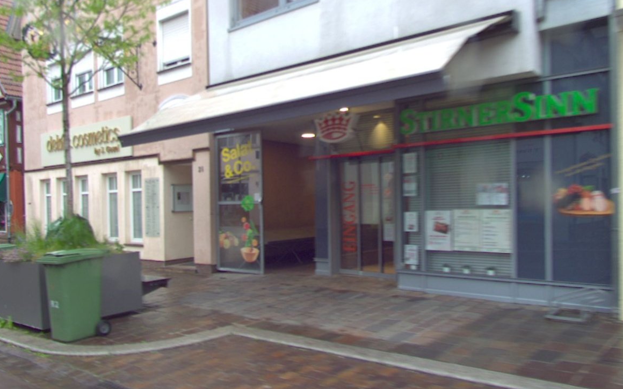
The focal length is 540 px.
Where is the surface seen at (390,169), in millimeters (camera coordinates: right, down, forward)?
(1435, -446, 9861)

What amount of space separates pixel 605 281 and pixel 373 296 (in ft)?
10.0

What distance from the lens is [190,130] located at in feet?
25.6

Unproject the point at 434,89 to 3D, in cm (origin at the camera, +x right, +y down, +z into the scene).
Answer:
(123, -102, 547)

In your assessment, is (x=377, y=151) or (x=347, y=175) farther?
(x=347, y=175)

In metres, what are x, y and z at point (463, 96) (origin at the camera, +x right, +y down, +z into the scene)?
(2.25, -1.40, 8.12)

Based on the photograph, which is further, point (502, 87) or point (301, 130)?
point (301, 130)

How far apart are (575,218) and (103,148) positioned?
11547mm

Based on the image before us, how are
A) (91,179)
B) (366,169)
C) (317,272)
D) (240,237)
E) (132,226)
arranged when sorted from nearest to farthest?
(366,169), (317,272), (240,237), (132,226), (91,179)

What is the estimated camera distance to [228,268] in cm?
1203

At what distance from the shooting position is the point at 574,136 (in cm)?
700

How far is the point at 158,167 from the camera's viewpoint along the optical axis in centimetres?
1277

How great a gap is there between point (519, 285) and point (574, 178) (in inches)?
60.5

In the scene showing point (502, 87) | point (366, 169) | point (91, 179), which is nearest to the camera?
point (502, 87)

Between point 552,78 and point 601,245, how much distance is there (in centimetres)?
216

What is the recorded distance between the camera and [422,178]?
8763 millimetres

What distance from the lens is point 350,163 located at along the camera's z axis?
10386 mm

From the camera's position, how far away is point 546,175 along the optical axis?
23.6 feet

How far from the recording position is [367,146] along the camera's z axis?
9.86m

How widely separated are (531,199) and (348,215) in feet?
12.5

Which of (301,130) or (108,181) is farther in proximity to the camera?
(108,181)

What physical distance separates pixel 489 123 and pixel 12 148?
19177mm

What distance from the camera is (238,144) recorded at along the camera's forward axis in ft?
37.8
